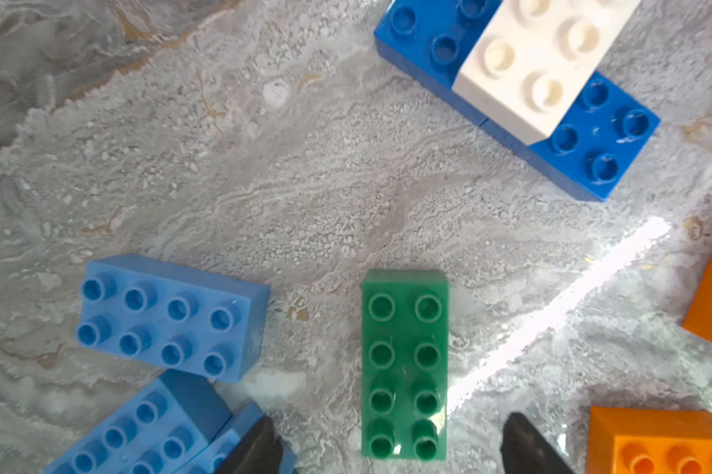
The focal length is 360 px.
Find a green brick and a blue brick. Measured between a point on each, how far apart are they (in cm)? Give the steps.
Green brick: at (404, 314), depth ≈ 12.9 cm
Blue brick: at (172, 316), depth ≈ 13.0 cm
Offset across the image ≈ 8.3 cm
Depth offset = 13.0 − 12.9 = 0.1 cm
Straight-line distance = √(offset across the image² + depth offset²) = √(8.3² + 0.1²) = 8.3 cm
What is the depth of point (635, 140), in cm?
11.8
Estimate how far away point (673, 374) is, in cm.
14.6
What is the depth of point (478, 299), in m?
0.148
